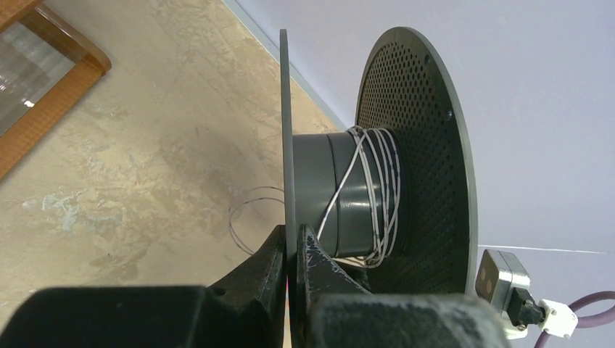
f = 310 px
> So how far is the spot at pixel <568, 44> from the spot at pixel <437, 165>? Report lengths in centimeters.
39.8 cm.
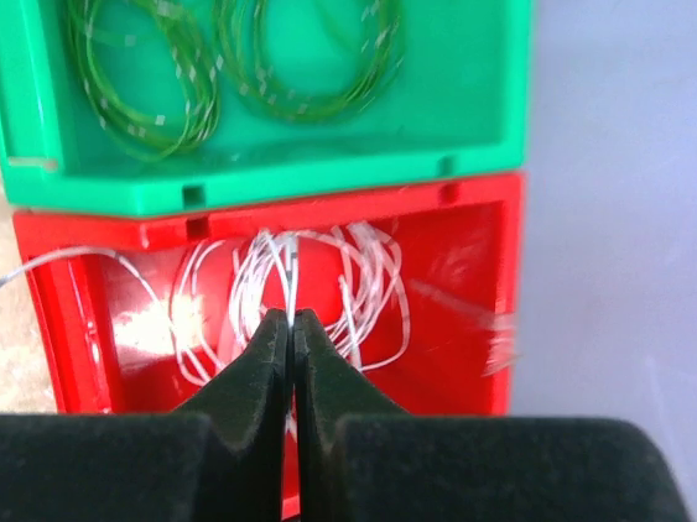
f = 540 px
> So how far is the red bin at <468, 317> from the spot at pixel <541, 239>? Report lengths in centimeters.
11.2 cm.
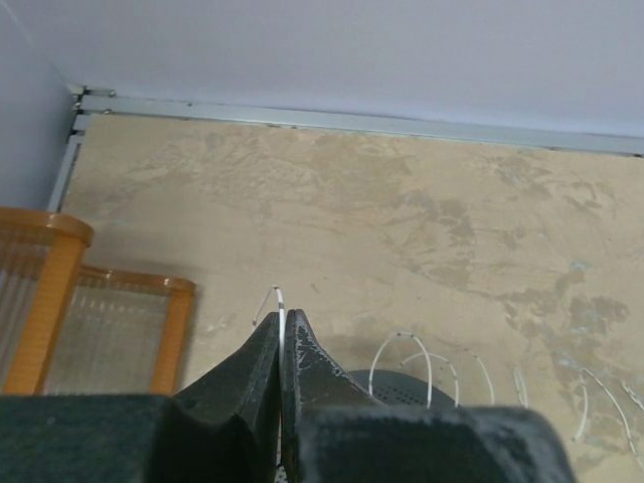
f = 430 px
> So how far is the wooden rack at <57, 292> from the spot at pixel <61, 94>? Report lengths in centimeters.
36.0 cm.
